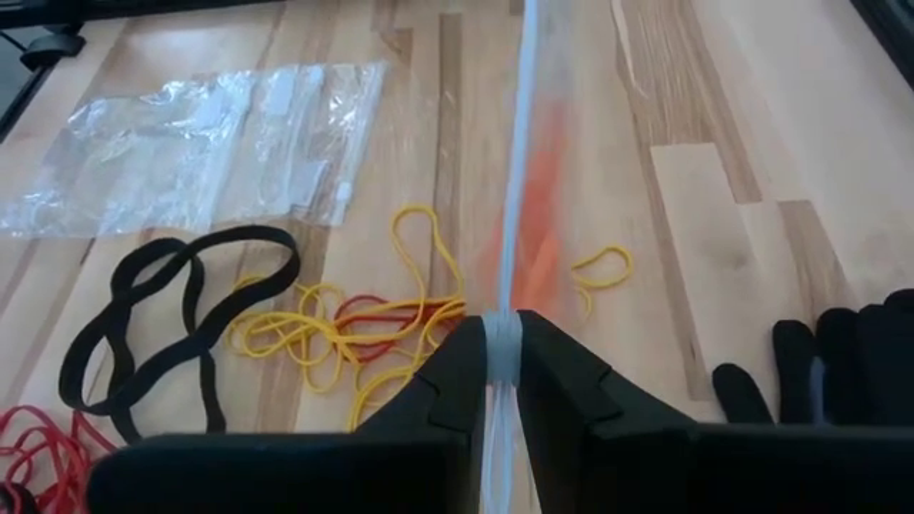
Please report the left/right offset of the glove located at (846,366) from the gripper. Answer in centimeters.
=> About 17.5 centimeters to the right, I think.
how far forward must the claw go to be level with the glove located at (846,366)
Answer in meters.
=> Around 0.090 meters to go.
